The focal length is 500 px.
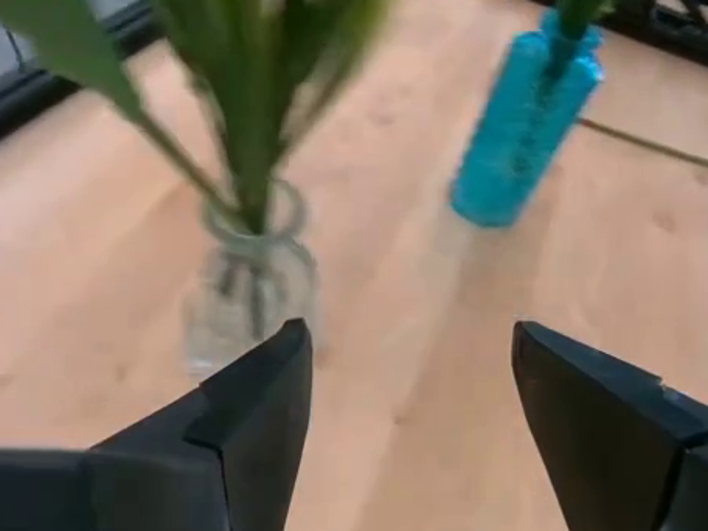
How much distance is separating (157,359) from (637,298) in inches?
11.63

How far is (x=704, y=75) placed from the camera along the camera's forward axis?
0.531m

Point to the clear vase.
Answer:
(247, 284)

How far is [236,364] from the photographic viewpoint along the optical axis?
0.083 metres

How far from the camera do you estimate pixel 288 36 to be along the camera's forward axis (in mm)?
118

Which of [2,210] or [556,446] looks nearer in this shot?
[556,446]

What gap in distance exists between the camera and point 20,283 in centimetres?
26.6

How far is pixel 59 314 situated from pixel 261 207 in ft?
0.521

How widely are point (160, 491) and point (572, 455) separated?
6.5 centimetres

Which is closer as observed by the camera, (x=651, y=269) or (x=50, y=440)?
(x=50, y=440)

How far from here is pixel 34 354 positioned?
245 millimetres

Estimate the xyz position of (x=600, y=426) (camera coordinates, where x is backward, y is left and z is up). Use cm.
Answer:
(-7.2, -3.6, -2.3)

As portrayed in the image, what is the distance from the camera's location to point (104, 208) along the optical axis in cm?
30.3

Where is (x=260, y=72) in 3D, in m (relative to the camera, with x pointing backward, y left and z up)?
(-0.124, 0.023, 0.048)

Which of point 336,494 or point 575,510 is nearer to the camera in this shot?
point 575,510

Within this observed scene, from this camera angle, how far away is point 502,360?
0.283 meters

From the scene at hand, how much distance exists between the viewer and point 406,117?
0.403 meters

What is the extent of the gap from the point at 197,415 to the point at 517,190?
290mm
